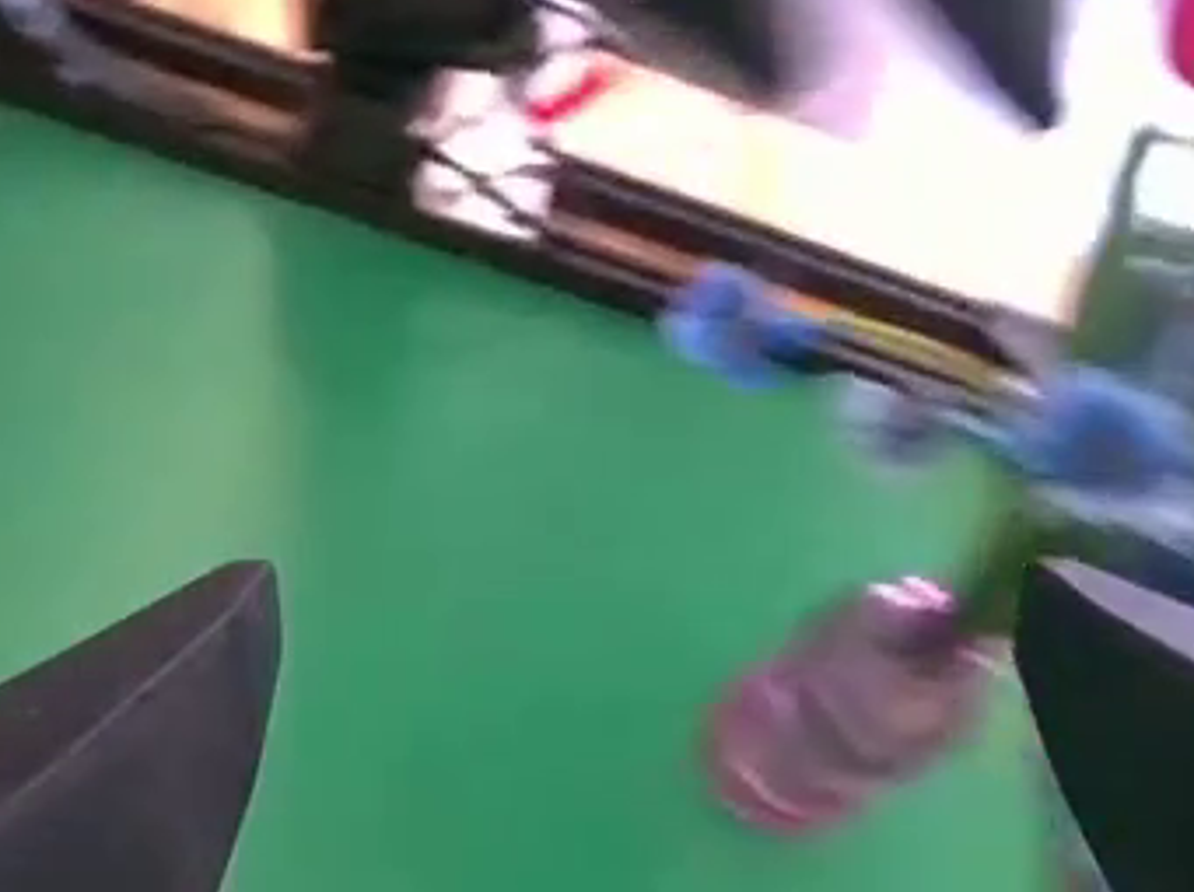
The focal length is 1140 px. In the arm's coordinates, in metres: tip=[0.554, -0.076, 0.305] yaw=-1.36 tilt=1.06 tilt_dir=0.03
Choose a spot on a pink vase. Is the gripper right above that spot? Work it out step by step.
Pink vase: at (835, 708)
Going straight down, the gripper lands: below the picture
Error right in the picture ≈ 0.150 m
Error up in the picture ≈ 0.106 m
Picture right, in the arm's axes = (cos(yaw), sin(yaw)) = (cos(-1.36), sin(-1.36)) = (0.209, -0.978)
Picture up, in the arm's axes = (-sin(yaw), cos(yaw)) = (0.978, 0.209)
Move = error right * picture right + error up * picture up = 0.150 * (0.209, -0.978) + 0.106 * (0.978, 0.209) = (0.135, -0.125) m
Goal = tip + move = (0.554, -0.076) + (0.135, -0.125) = (0.689, -0.201) m
Distance to move = sqrt(0.135^2 + (-0.125)^2) = 0.184 m
Lined up (within 0.02 m)? 0.184 >= 0.02, so no
